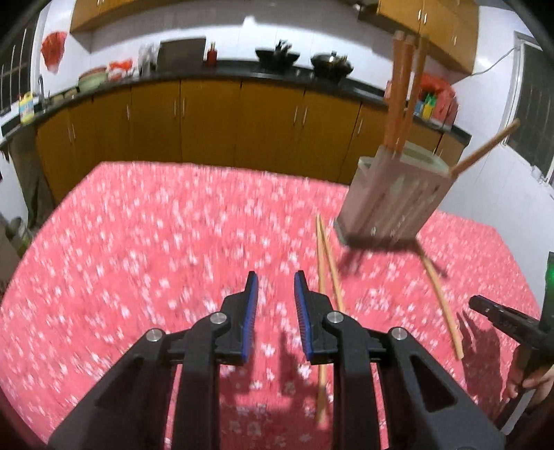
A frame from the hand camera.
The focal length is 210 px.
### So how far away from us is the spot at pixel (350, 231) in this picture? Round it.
26 centimeters

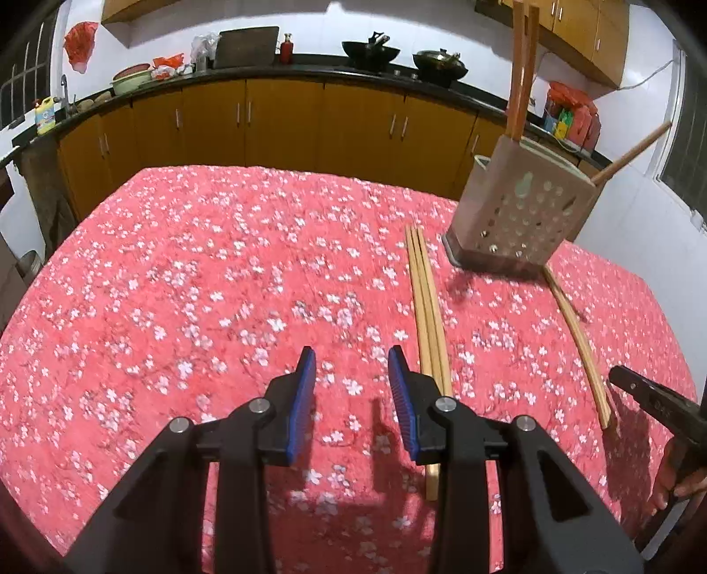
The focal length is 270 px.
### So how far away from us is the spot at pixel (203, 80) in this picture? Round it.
88 centimeters

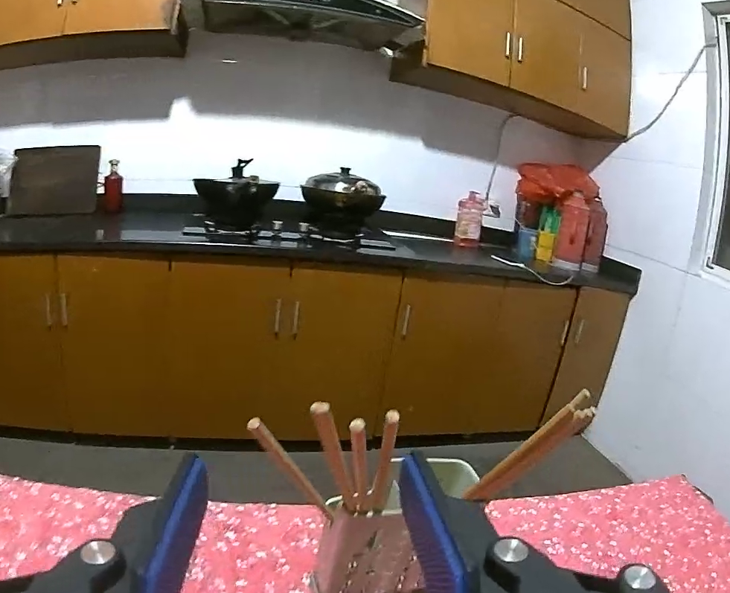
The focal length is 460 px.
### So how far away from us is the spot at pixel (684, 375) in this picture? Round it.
154 centimeters

